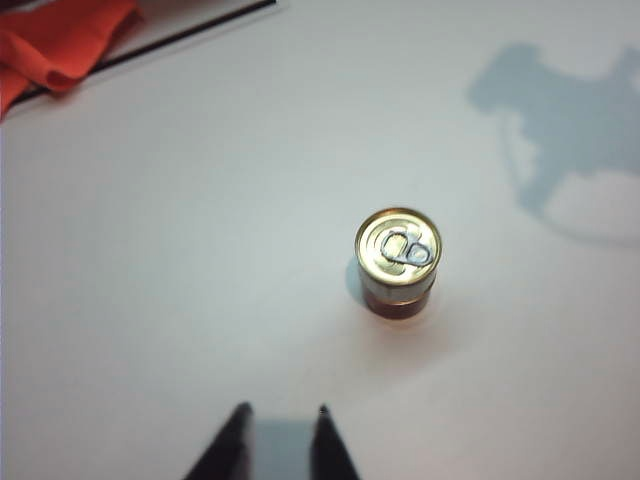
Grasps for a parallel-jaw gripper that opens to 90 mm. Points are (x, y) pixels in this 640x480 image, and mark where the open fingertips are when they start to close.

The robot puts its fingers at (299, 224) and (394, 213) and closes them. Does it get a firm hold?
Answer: No

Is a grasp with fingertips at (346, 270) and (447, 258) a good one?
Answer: Yes

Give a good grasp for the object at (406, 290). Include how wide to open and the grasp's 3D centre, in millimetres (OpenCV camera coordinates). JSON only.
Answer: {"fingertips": [[341, 260], [453, 269]], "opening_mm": 77, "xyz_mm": [47, 16, 313]}

